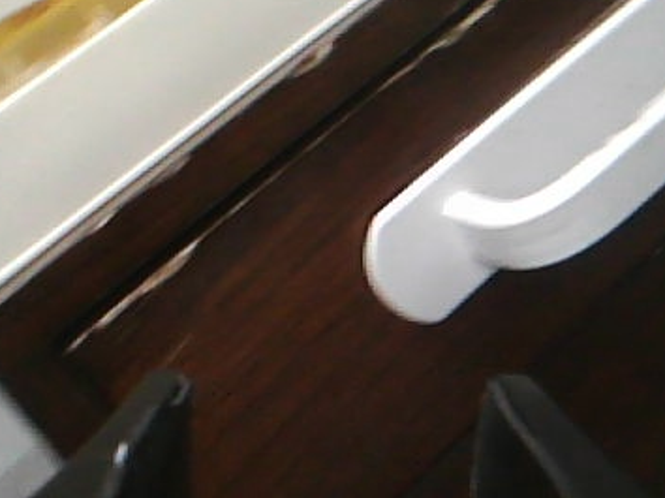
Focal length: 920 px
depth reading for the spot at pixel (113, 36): 18.1 cm
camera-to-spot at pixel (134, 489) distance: 8.6 cm
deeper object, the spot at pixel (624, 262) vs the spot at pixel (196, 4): The spot at pixel (624, 262)
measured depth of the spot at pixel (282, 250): 19.4 cm
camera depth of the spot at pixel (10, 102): 17.7 cm
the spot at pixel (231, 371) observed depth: 19.5 cm
